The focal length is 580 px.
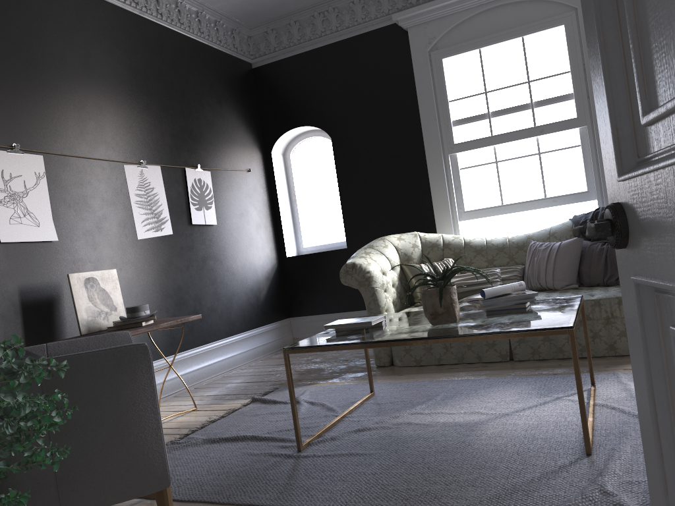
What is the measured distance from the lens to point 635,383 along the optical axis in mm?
1033

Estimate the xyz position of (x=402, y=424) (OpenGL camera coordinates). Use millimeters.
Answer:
(368, -907, -3313)

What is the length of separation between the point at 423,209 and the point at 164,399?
3353 mm

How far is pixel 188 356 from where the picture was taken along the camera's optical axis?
5510 millimetres

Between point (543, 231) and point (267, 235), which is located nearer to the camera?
point (543, 231)

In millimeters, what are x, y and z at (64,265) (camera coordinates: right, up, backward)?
(-2059, -9, -4405)

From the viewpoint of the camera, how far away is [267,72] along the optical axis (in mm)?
7169

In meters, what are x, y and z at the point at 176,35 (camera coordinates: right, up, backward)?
(-1.65, 2.35, -5.97)

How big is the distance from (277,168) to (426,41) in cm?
234

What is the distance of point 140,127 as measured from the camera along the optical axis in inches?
210

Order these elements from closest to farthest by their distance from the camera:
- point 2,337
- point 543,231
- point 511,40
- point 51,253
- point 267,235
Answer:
point 2,337, point 51,253, point 543,231, point 511,40, point 267,235

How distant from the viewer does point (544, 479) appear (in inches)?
91.4

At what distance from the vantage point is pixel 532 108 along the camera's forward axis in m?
5.84

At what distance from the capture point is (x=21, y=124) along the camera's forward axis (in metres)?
4.23

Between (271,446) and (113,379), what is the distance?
1.42 metres

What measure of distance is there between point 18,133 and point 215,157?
2356 millimetres

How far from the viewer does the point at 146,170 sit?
5333 mm

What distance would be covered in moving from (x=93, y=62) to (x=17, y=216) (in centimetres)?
161

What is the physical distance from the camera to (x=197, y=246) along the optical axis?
585 cm

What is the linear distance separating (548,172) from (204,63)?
3817 millimetres

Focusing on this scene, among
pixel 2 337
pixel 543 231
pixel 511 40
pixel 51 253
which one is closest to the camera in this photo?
pixel 2 337

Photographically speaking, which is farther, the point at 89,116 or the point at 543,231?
the point at 543,231
